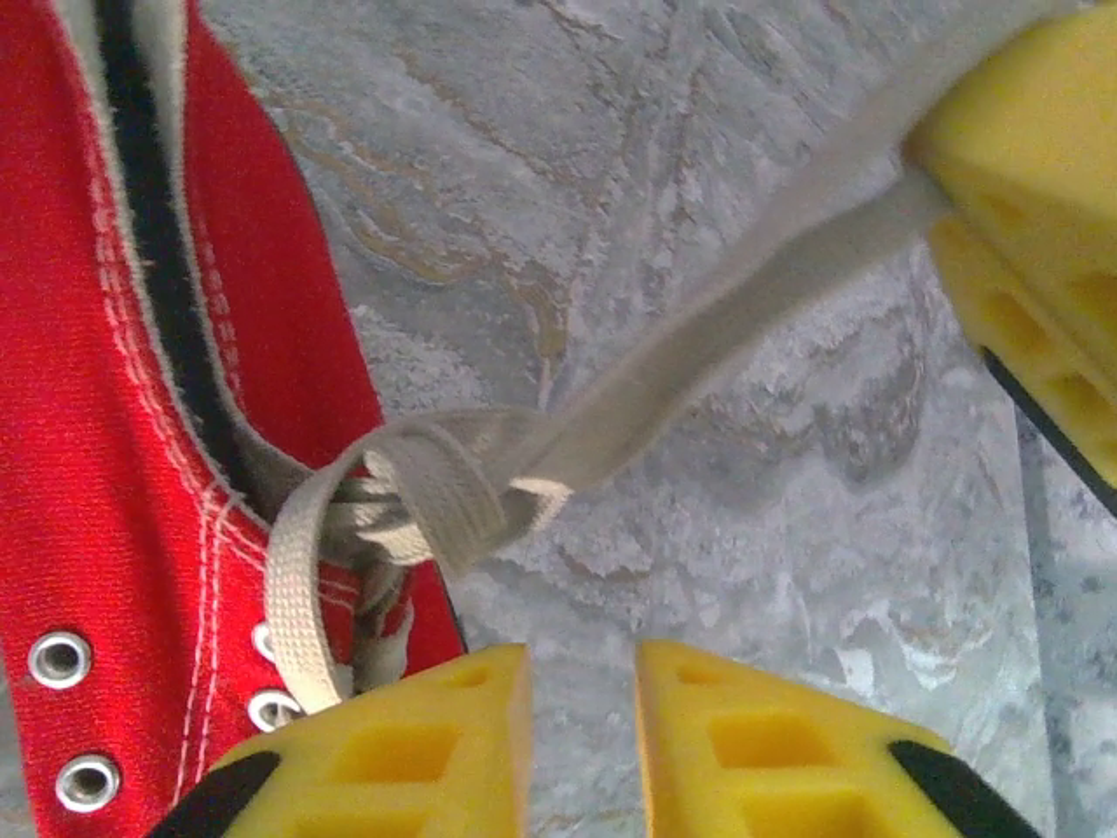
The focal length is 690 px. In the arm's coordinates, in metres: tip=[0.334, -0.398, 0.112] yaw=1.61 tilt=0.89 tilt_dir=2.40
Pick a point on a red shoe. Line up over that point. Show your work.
Red shoe: at (177, 332)
Spot straight below the gripper: (400, 629)
Gap right in the image: about -0.045 m
Gap up in the image: about 0.048 m
Image right, in the arm's axes = (cos(yaw), sin(yaw)) = (cos(1.61), sin(1.61)) = (-0.039, 0.999)
Image up, in the arm's axes = (-sin(yaw), cos(yaw)) = (-0.999, -0.039)
Move = gap right * image right + gap up * image up = -0.045 * (-0.039, 0.999) + 0.048 * (-0.999, -0.039) = (-0.046, -0.047) m
Target = tip + move = (0.334, -0.398) + (-0.046, -0.047) = (0.288, -0.445) m
Length of the move = sqrt((-0.046)^2 + (-0.047)^2) = 0.066 m
Lined up before moving (within 0.02 m)? 0.066 >= 0.02, so no
